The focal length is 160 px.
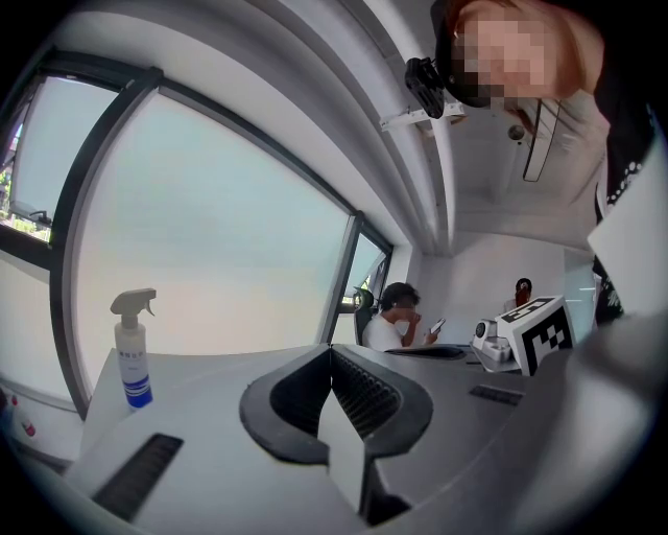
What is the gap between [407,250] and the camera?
176.9 cm

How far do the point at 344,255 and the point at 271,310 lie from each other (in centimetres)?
70.2

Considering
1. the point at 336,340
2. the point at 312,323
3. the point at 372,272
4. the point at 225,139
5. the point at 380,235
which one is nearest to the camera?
the point at 225,139

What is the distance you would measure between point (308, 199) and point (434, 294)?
231.1 centimetres

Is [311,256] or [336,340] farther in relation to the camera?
[336,340]

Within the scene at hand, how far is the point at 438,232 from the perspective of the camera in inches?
62.86

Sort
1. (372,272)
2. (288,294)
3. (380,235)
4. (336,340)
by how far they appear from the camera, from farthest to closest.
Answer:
(372,272) → (380,235) → (336,340) → (288,294)

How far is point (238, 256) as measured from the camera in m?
0.735

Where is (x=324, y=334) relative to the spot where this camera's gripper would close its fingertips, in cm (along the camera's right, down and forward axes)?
(-6.7, 49.5, 111.9)

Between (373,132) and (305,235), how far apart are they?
75.8cm

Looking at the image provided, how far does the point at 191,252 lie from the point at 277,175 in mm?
614

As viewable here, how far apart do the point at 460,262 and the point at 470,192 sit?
123.9 centimetres

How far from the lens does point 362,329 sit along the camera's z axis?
0.910 metres

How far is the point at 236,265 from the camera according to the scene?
2.404 ft

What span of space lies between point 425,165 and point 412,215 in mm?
695

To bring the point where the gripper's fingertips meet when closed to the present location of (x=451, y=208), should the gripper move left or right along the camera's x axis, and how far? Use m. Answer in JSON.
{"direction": "right", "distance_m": 1.006}

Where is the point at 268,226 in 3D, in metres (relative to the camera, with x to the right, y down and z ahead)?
(-0.352, -0.236, 0.835)

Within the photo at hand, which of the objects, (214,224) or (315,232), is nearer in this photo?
(214,224)

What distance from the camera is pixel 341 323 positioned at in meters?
1.425

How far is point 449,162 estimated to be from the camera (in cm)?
69.2

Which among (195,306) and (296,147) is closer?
(195,306)

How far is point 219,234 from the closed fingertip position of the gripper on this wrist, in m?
0.792

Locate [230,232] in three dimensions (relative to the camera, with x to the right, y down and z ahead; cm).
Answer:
(-49.6, -17.5, 68.5)

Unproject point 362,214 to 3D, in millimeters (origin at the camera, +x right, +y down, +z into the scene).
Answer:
(269, -459, 1298)

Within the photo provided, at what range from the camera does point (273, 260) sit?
89.2 centimetres

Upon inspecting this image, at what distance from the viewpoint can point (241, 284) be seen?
2.513 ft

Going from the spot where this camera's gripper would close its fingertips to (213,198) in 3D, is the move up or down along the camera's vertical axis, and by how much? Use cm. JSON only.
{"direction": "up", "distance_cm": 38.0}
